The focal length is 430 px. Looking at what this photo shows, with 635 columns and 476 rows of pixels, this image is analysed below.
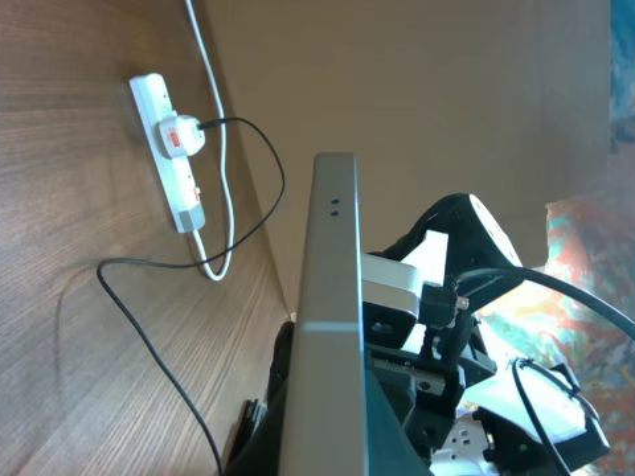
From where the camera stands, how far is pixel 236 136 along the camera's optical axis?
0.90 m

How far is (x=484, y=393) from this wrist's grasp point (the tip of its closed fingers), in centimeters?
30.9

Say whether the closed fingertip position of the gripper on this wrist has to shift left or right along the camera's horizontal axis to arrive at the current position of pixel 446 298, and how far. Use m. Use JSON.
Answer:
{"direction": "right", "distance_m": 0.050}

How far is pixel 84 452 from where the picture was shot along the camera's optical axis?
1.144 feet

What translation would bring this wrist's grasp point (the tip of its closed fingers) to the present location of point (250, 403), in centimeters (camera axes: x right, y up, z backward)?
(-11.5, -24.6, -63.1)

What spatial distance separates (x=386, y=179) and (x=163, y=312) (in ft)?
1.94

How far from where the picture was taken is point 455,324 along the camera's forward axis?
0.956ft

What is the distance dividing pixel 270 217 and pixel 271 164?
0.407 ft

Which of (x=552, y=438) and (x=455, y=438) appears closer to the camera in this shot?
(x=552, y=438)

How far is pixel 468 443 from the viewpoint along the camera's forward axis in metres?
0.48

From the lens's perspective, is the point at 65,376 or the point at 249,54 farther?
the point at 249,54

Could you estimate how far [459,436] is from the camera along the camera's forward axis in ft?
1.61

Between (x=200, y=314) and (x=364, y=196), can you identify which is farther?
(x=364, y=196)

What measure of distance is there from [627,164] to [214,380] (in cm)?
270.5

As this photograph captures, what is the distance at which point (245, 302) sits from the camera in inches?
30.90

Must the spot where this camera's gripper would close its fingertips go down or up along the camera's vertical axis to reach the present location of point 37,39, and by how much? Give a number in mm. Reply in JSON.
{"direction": "up", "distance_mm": 208}

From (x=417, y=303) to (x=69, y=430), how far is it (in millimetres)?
313

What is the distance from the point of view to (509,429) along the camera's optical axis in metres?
0.47

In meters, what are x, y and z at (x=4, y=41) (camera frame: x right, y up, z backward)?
(-0.247, 0.155, -0.345)

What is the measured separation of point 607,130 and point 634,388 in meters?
2.96

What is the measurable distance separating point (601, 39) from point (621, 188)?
6.581 ft

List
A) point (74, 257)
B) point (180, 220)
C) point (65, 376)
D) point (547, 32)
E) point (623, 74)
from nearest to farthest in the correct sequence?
1. point (65, 376)
2. point (74, 257)
3. point (180, 220)
4. point (547, 32)
5. point (623, 74)

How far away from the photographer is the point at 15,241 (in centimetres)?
32.1

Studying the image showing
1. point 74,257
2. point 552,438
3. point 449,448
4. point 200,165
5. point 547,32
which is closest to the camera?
point 74,257

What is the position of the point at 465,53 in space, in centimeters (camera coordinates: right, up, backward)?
(29.8, 37.3, -85.4)

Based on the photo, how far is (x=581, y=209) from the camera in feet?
8.22

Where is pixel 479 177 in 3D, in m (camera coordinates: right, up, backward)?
(0.360, 0.134, -0.939)
